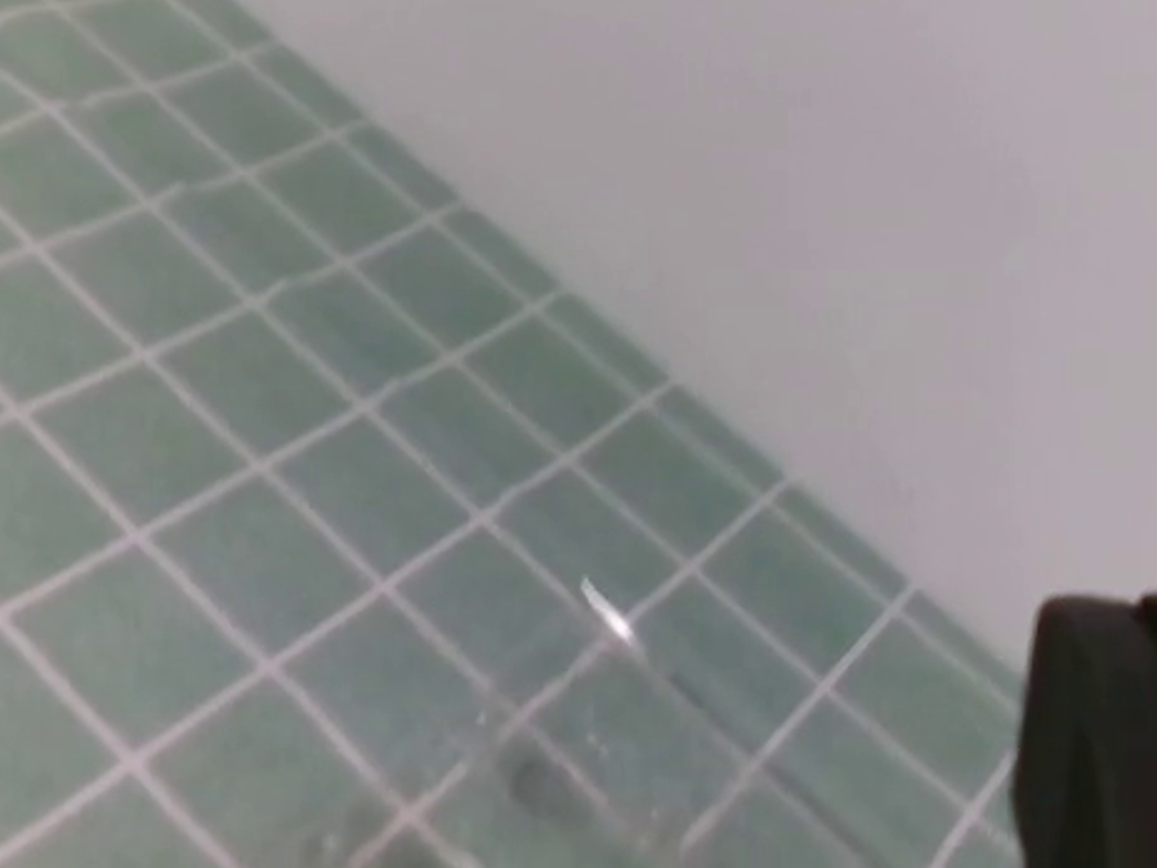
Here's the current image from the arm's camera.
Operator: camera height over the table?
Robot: 30.4 cm
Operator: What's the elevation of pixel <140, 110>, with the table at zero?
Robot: 0.0 cm
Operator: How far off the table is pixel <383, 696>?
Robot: 0.0 cm
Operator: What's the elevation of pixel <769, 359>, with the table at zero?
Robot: 2.7 cm
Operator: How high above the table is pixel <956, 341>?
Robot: 7.4 cm
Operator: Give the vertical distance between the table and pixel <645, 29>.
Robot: 9.2 cm
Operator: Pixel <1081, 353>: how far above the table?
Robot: 9.5 cm
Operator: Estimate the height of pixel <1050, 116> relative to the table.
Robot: 14.3 cm
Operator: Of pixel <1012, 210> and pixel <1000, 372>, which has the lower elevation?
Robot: pixel <1000, 372>
